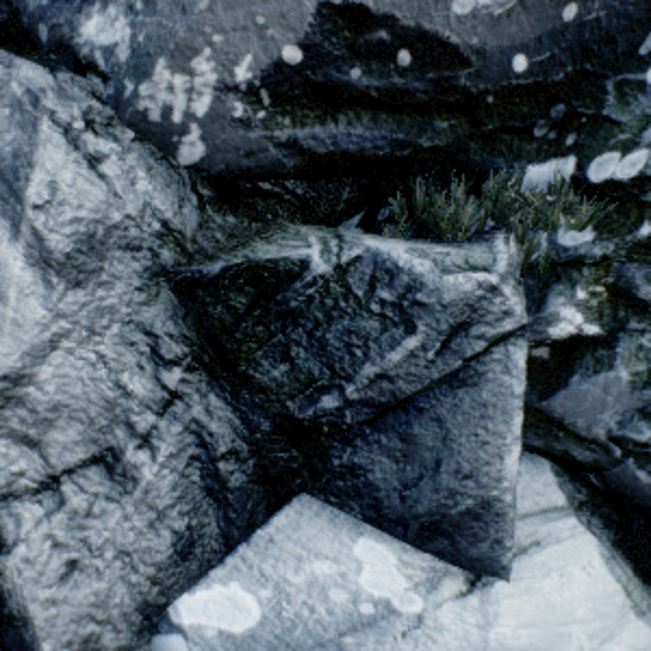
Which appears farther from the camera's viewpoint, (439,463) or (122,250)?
(439,463)

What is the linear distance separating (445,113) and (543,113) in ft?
1.85

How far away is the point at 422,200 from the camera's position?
386cm

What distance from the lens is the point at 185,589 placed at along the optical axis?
11.6 feet

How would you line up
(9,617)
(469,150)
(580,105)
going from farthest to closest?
(469,150) > (580,105) > (9,617)

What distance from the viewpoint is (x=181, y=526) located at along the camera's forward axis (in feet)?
11.4

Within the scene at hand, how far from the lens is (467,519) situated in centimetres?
384

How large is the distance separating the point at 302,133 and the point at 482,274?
1167mm

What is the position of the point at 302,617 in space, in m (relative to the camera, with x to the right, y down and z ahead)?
(-0.11, 1.34, 3.45)

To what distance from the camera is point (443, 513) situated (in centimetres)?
384

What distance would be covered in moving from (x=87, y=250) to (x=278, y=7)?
140cm

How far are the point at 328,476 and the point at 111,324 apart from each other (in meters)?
1.40

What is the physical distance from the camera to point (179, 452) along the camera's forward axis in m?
3.47

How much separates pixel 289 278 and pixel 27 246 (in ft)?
3.98

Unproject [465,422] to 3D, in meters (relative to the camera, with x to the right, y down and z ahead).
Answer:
(0.72, 0.47, 3.66)

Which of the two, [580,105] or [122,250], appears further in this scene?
[580,105]

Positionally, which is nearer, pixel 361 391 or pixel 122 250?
pixel 122 250

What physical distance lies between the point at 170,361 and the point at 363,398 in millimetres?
980

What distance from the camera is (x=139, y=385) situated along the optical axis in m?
3.34

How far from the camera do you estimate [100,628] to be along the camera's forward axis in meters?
3.24

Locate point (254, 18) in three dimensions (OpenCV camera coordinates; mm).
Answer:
(-317, -1389, 2979)

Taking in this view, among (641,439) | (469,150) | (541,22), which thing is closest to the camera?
(541,22)

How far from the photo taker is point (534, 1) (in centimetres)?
318
